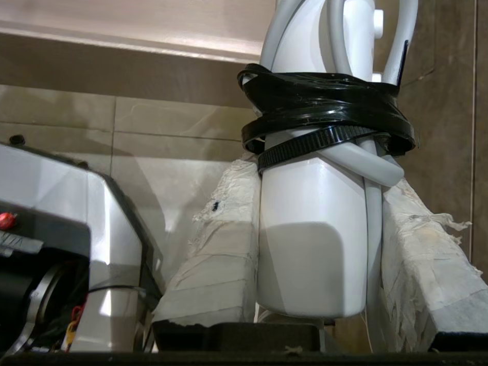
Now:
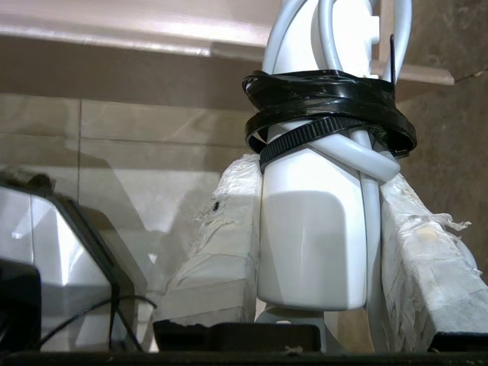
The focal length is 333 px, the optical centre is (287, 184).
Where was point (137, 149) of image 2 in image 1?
[159, 141]
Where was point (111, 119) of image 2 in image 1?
[139, 117]
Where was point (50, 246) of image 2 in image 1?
[99, 210]
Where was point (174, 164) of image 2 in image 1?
[189, 155]
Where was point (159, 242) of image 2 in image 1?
[176, 219]
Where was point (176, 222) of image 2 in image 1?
[190, 203]
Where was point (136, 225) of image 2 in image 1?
[157, 204]
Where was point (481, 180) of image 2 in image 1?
[422, 155]
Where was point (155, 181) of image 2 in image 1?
[174, 168]
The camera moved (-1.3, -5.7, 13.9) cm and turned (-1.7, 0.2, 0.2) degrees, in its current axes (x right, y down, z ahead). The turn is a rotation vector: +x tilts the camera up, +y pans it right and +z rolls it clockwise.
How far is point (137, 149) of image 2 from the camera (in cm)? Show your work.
Same point in image 1: (159, 141)
Lens distortion: small
Corrected for the turn = (159, 141) rotated by (1.7, -0.2, -0.2) degrees = (157, 131)
Shift in x = 157 - 137 = 20 px
Pixels from centre = 157 - 287 = -130 px
Depth = (focal length * move right - pixels from centre * move ahead) / shift = (333 * (-1.3) - (-130) * 13.9) / 20 = (-432.9 - (-1807)) / 20 = 1374.1 / 20 = 68.7 cm
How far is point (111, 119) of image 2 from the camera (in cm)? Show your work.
Same point in image 1: (139, 117)
Lens distortion: small
Corrected for the turn = (139, 117) rotated by (1.7, -0.2, -0.2) degrees = (136, 107)
Shift in x = 136 - 111 = 25 px
Pixels from centre = 136 - 287 = -151 px
Depth = (focal length * move right - pixels from centre * move ahead) / shift = (333 * (-1.3) - (-151) * 13.9) / 25 = (-432.9 - (-2098.9)) / 25 = 1666 / 25 = 66.6 cm
